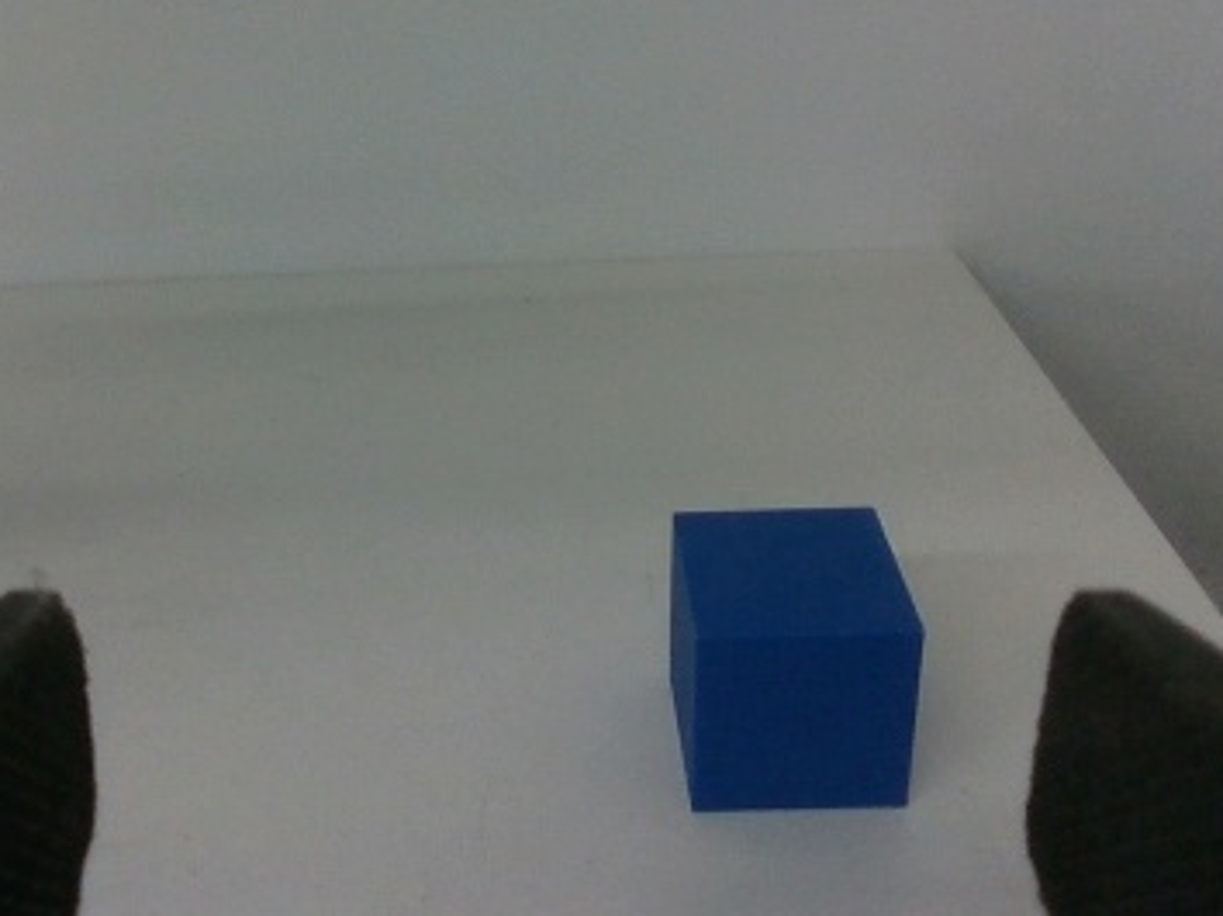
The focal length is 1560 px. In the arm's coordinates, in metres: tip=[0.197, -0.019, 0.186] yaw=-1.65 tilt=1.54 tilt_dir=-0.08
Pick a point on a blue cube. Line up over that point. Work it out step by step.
Blue cube: pixel (792, 658)
Going straight down, the gripper lands: below the image
Offset right in the image ≈ 0.057 m
Offset up in the image ≈ 0.190 m
Image right, in the arm's axes = (cos(yaw), sin(yaw)) = (cos(-1.65), sin(-1.65)) = (-0.079, -0.997)
Image up, in the arm's axes = (-sin(yaw), cos(yaw)) = (0.997, -0.079)
Move = offset right × image right + offset up × image up = 0.057 × (-0.079, -0.997) + 0.190 × (0.997, -0.079) = (0.185, -0.072) m
Goal = tip + move = (0.197, -0.019) + (0.185, -0.072) = (0.382, -0.091) m
Length of the move = √(0.185² + (-0.072)²) = 0.199 m
Already lined up (within 0.02 m)? 0.199 ≥ 0.02, so no
